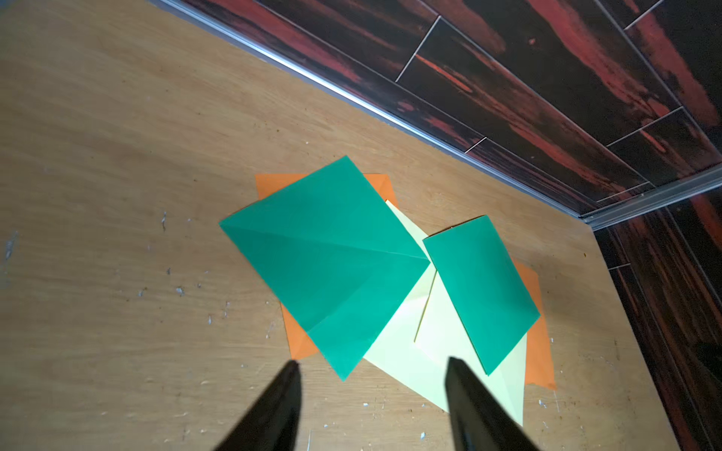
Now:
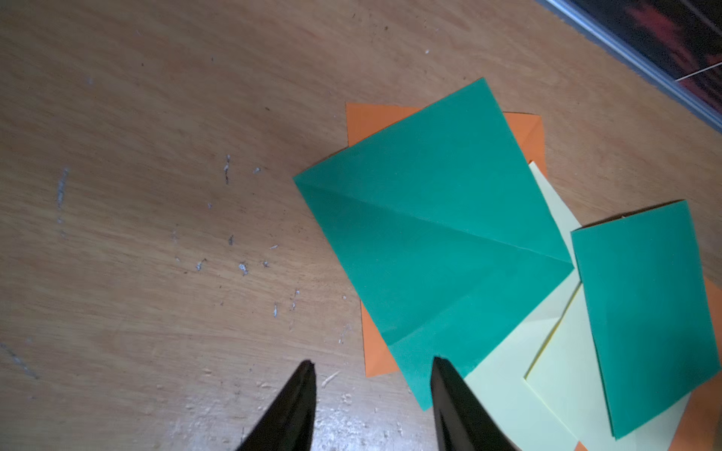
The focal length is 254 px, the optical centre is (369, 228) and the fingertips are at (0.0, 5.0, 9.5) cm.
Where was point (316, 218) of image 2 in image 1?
[239, 249]
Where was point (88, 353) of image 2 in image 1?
[25, 383]
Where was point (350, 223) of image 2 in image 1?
[265, 249]
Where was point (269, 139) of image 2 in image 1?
[197, 199]
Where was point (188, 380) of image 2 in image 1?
[130, 391]
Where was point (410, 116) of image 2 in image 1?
[301, 179]
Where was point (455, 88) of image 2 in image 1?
[329, 162]
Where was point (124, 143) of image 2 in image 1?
[73, 210]
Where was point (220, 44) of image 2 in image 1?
[156, 143]
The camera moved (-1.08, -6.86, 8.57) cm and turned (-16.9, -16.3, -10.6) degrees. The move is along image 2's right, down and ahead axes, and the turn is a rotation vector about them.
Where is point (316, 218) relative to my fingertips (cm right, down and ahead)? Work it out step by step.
Same point in image 1: (239, 249)
Lens distortion: small
With the camera's turn undone = (239, 249) rotated by (16.9, 16.3, 10.6) degrees = (323, 158)
Shift in y = 158 - 218 = -60 px
Pixels from centre = 158 - 228 = -70 px
Depth = (focal length * move down - pixels from centre * move ahead) / shift = (254 * (-6.86) - (-70) * 8.57) / (-60) = (-1742.44 - (-599.9)) / (-60) = -1142.54 / (-60) = 19.0 cm
Right of the camera = (x - centre x) * depth / focal length = (316 - 369) * 19.0 / 254 = -4.0 cm
Down from the camera = (y - centre y) * depth / focal length = (218 - 228) * 19.0 / 254 = -0.7 cm
From the fingertips = (right, down, depth) - fingertips = (-4.0, -0.7, 19.0) - (0.0, 5.0, 9.5) = (-4.0, -5.7, 9.5) cm
Between the fingers? no
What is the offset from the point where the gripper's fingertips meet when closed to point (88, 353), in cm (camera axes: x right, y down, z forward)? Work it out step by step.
Same point in image 1: (25, 383)
Lens distortion: small
With the camera's turn undone = (25, 383) rotated by (16.9, 16.3, 10.6) degrees = (182, 231)
Shift in y = 231 - 353 = -122 px
Pixels from centre = 231 - 228 = 3 px
Depth = (focal length * move down - pixels from centre * move ahead) / shift = (254 * (-6.86) - 3 * 8.57) / (-122) = (-1742.44 - 25.71) / (-122) = -1768.15 / (-122) = 14.5 cm
Right of the camera: about -16.2 cm
Down from the camera: about 6.7 cm
From the fingertips = (right, down, depth) - fingertips = (-16.2, 6.7, 14.5) - (0.0, 5.0, 9.5) = (-16.2, 1.7, 5.0) cm
Between the fingers? no
